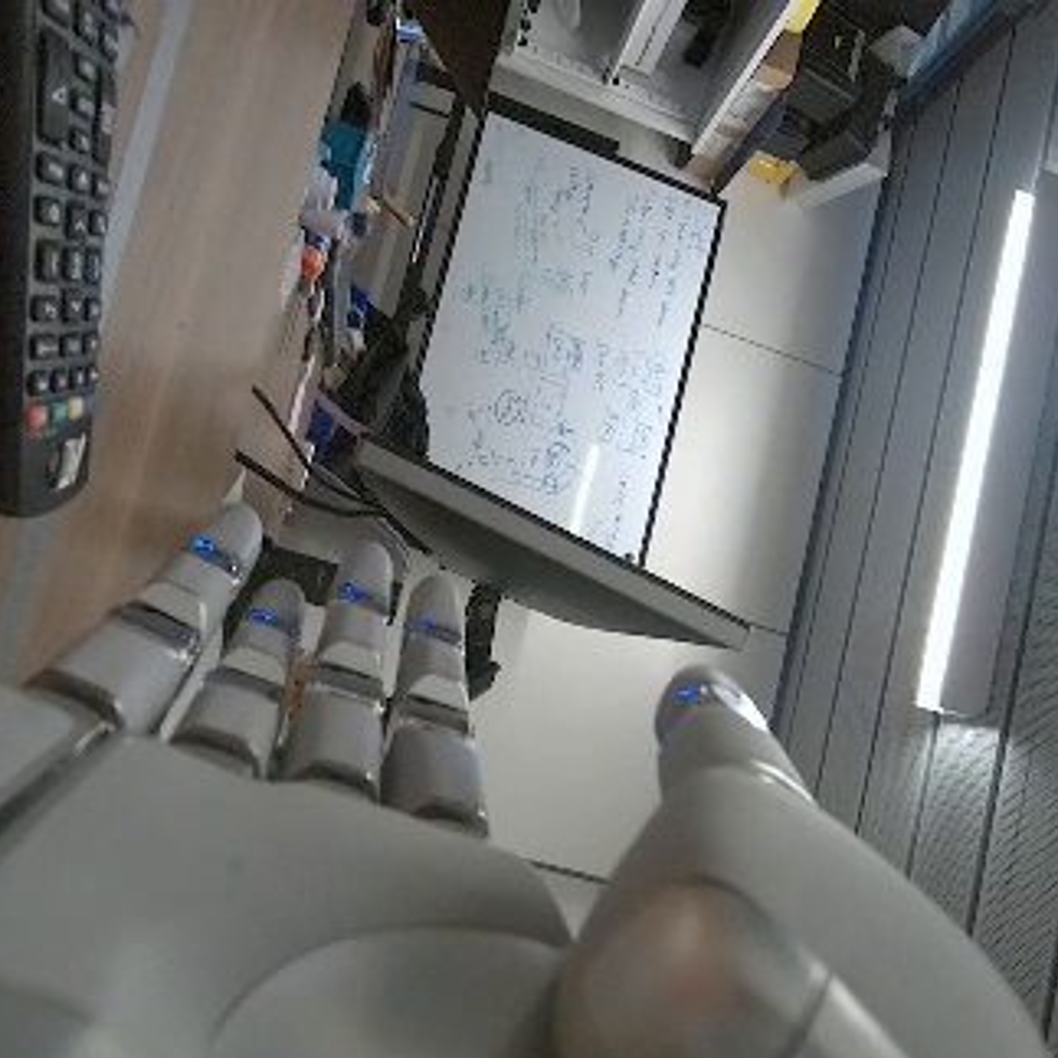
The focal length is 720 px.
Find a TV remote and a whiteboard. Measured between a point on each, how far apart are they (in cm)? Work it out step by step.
TV remote: pixel (47, 44), depth ~ 16.3 cm
Whiteboard: pixel (578, 263), depth ~ 211.1 cm
Offset in the image plane ~ 90.0 cm
Depth offset = 211.1 - 16.3 = 194.8 cm
Distance = sqrt(offset in the image plane**2 + depth offset**2) = sqrt(90.0**2 + 194.8**2) = 214.6 cm
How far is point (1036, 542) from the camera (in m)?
1.644
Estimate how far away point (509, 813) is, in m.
2.288
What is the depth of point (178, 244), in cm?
31.6
